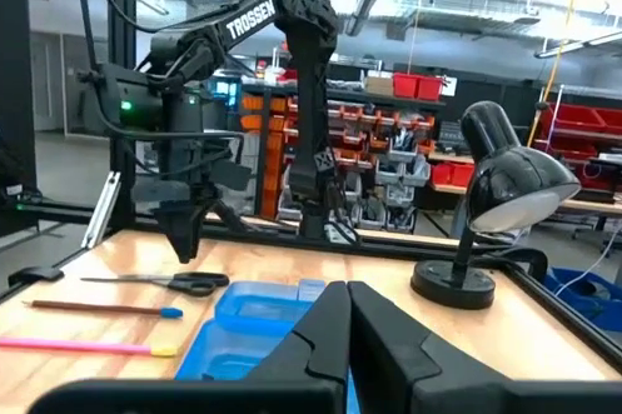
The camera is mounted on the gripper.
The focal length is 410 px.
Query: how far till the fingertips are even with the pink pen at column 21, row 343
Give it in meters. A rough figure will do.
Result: About 0.23 m.
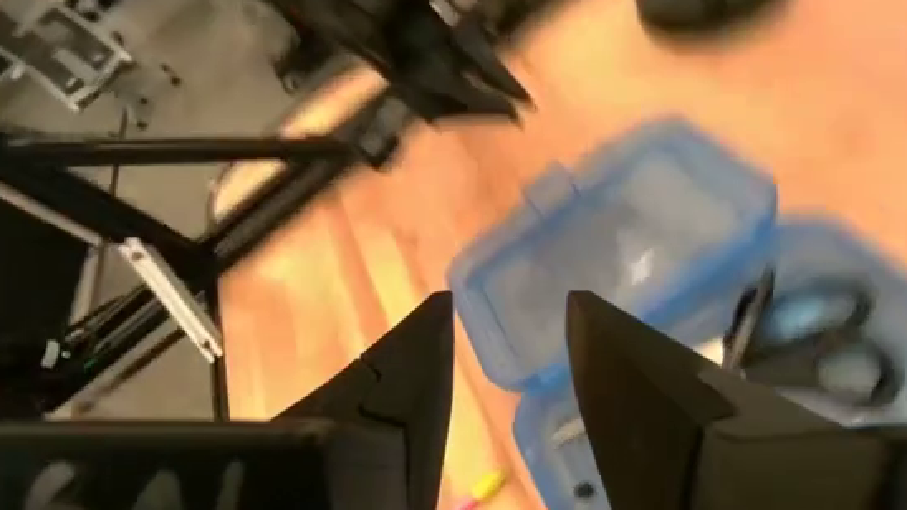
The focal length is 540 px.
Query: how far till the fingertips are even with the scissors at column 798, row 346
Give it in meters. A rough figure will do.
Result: About 0.14 m.
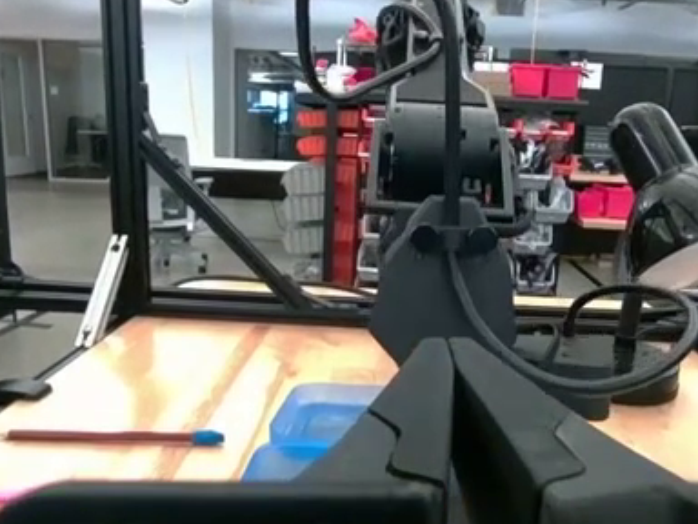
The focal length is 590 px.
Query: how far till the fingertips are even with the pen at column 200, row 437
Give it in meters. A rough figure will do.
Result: About 0.29 m.
